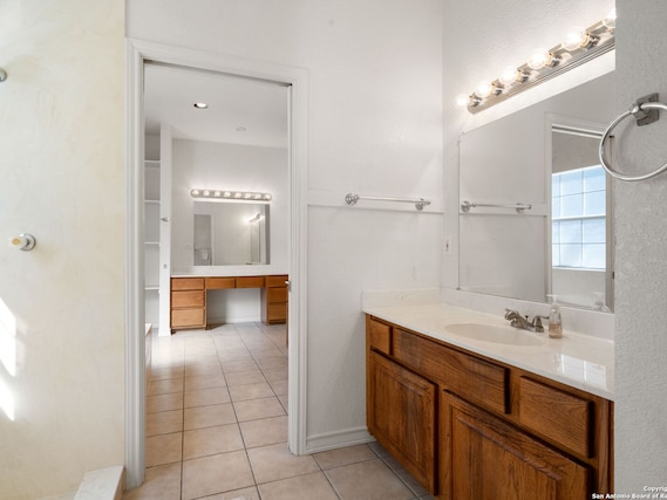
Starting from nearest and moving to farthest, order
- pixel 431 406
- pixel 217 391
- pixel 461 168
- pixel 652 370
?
pixel 652 370
pixel 431 406
pixel 461 168
pixel 217 391

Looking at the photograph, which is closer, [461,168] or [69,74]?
[69,74]

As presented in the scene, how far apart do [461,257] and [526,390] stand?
3.82 ft

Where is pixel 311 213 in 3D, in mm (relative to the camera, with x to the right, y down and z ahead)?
(-132, -209, 2027)

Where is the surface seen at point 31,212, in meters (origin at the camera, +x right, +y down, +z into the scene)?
(-1.39, -0.17, 1.55)

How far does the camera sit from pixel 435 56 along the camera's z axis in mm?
2346

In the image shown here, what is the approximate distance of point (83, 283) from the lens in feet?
5.33

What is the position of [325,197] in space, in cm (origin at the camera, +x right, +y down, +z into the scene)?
(-5, -31, 205)

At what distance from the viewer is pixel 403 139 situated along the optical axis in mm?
2269

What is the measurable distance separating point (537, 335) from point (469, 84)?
1.50 meters

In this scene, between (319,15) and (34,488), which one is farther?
(319,15)

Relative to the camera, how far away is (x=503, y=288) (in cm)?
194

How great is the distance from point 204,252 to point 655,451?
17.0ft

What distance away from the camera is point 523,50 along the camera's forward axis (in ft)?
6.10

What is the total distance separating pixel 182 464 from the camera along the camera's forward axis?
1888 millimetres

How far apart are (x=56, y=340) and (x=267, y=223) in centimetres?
406

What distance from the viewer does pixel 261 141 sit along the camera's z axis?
5260 mm

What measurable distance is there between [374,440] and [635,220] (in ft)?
6.32

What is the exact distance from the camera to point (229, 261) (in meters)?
5.33

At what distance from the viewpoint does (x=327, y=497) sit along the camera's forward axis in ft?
5.46

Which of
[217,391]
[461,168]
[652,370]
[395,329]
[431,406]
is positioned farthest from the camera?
[217,391]

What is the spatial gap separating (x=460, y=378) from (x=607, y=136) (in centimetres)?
101
